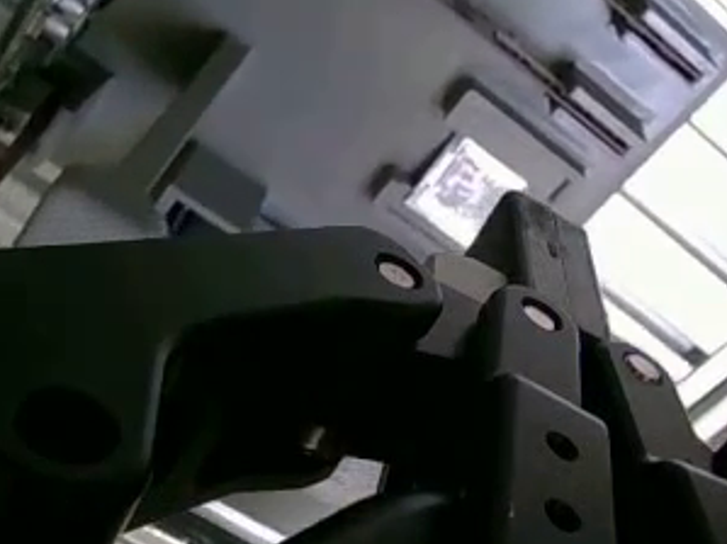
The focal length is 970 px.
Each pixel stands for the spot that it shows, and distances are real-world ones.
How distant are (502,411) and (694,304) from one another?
0.336m

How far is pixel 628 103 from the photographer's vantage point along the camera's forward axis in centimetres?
35.0

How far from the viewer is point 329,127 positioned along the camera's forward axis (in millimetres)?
373

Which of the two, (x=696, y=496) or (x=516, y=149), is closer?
(x=696, y=496)

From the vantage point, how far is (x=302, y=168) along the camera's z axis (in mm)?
383

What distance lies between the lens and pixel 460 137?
36.5 cm

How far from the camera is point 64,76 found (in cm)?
35.7

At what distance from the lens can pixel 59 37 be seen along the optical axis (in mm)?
298

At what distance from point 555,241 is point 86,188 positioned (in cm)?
13.9

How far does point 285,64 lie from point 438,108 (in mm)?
59

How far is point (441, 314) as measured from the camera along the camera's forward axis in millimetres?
118

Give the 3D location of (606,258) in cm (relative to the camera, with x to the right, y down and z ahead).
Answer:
(10.2, -0.6, 39.5)

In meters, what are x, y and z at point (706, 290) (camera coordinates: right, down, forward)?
(0.147, 0.008, 0.398)

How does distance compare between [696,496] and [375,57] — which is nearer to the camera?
[696,496]

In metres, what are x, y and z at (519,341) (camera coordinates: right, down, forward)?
(0.018, 0.008, 0.110)

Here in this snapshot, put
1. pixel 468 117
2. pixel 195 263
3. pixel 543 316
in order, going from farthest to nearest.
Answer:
pixel 468 117 > pixel 543 316 > pixel 195 263

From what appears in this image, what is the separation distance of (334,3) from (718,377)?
0.235 m

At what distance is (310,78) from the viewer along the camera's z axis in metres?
0.364

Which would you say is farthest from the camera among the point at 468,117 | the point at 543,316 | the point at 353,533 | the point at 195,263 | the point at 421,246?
the point at 421,246

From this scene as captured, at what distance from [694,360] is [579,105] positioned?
0.148 m

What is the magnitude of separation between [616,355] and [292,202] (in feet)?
0.921

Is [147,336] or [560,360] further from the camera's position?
[560,360]

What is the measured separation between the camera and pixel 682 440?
108mm
